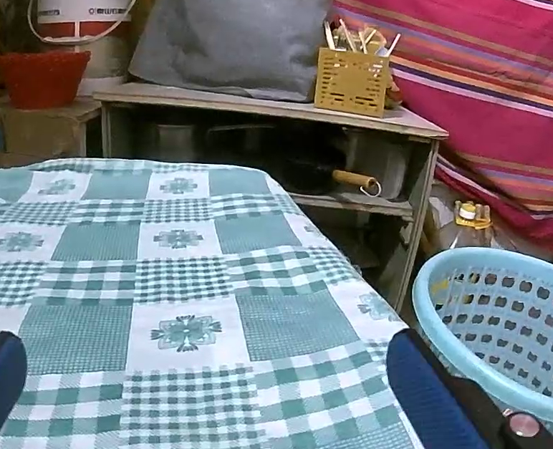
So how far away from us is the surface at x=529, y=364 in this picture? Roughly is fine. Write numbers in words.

seventeen inches

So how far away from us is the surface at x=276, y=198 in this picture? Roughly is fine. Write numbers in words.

twenty-two inches

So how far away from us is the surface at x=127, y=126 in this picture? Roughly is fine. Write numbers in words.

thirty-nine inches

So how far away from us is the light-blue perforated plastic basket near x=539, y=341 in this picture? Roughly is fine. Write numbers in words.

seventeen inches

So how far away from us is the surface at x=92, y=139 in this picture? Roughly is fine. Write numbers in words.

thirty-six inches

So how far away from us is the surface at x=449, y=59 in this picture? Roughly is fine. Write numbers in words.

forty-five inches

